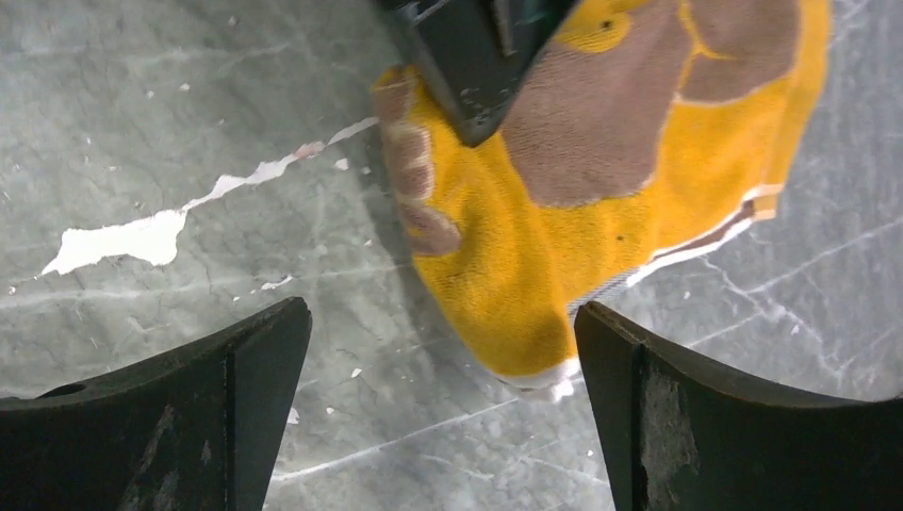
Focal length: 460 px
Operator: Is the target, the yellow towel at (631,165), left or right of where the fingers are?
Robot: right
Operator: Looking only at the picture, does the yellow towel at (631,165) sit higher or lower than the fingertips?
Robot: higher
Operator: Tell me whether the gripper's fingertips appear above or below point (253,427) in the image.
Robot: above
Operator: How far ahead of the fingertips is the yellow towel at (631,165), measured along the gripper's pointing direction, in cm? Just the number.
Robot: 7.2
